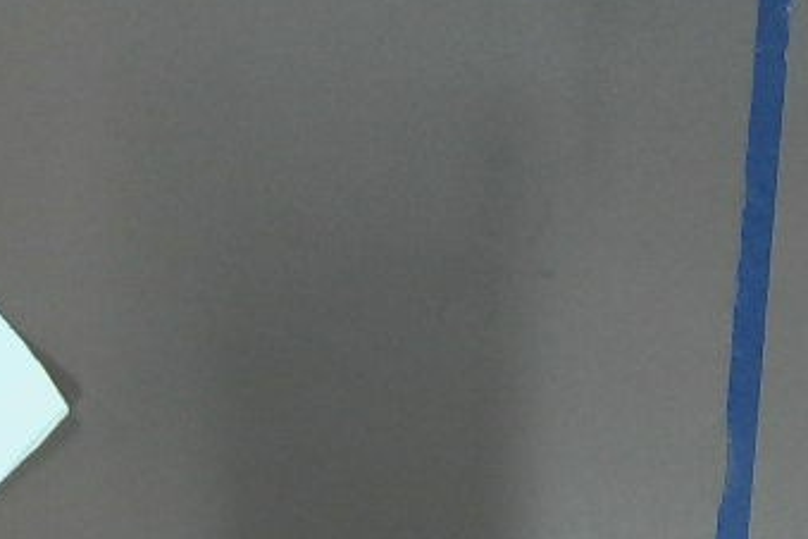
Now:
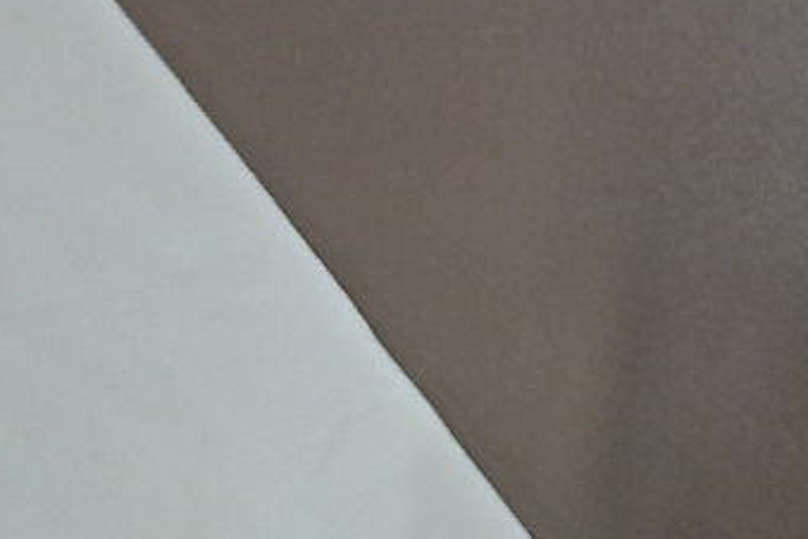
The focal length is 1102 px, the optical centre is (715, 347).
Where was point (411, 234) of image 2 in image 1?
out of view
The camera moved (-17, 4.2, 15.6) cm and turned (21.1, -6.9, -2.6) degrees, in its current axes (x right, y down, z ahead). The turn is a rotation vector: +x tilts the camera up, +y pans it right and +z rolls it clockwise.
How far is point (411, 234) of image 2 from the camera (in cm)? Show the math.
Same point in image 1: out of view, so can't triangulate
Depth: about 20.8 cm
